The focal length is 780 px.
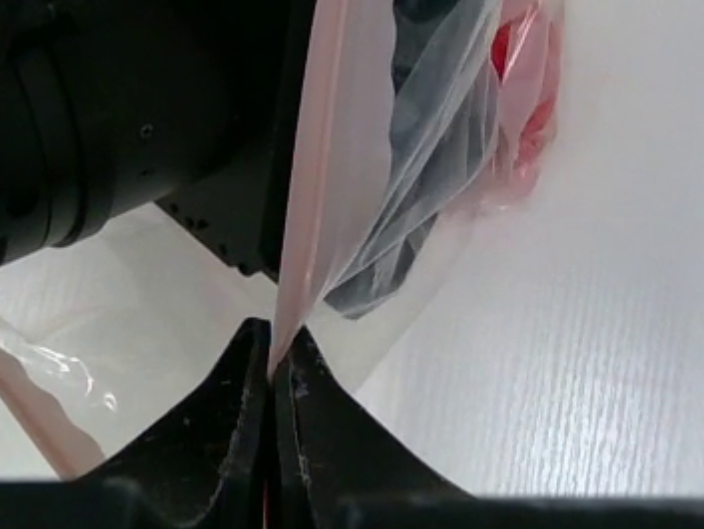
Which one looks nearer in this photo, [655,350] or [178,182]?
[178,182]

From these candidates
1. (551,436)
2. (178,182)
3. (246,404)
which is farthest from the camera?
(551,436)

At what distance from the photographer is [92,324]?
0.304m

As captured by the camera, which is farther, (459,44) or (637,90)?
(637,90)

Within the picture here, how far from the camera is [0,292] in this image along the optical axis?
0.307 m

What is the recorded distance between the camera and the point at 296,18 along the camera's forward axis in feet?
0.474

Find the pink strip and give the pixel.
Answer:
[324, 138]

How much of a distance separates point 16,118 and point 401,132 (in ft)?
0.250

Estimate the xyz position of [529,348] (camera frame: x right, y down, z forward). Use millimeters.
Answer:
(64, 30, 291)

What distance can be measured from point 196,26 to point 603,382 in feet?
0.667

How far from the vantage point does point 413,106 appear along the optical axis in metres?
0.165

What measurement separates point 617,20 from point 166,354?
0.215 m

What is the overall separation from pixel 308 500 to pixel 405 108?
109 mm

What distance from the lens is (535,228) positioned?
0.968 ft

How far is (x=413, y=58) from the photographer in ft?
0.532

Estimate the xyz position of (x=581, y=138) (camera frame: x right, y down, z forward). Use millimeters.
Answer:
(85, -47, 297)

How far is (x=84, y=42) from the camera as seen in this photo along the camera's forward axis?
13.1cm

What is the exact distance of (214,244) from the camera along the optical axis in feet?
0.624
